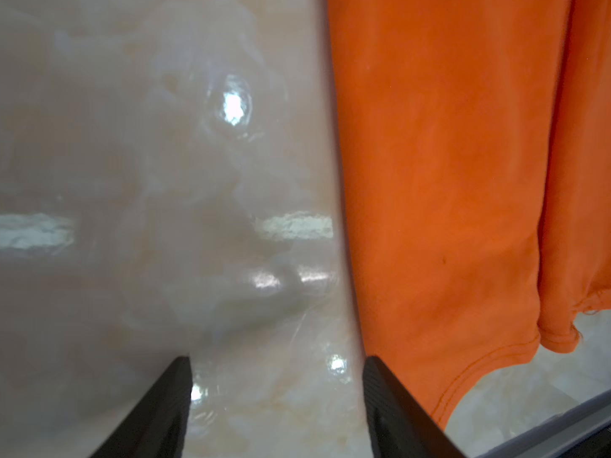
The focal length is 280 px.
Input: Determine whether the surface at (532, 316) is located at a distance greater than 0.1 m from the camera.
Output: yep
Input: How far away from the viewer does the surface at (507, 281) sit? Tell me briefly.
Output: The surface at (507, 281) sits 0.163 m from the camera.
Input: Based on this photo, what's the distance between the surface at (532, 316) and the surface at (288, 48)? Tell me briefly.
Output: distance from the surface at (532, 316) to the surface at (288, 48) is roughly 0.196 m
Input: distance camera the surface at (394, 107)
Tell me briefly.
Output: The distance from the camera to the surface at (394, 107) is 0.103 m.
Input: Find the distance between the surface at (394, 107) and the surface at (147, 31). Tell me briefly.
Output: Measured in 3D, the distance from the surface at (394, 107) to the surface at (147, 31) is 0.081 m.
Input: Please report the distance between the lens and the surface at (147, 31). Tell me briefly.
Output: The surface at (147, 31) sits 0.067 m from the camera.
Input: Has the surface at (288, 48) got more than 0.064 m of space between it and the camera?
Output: yep
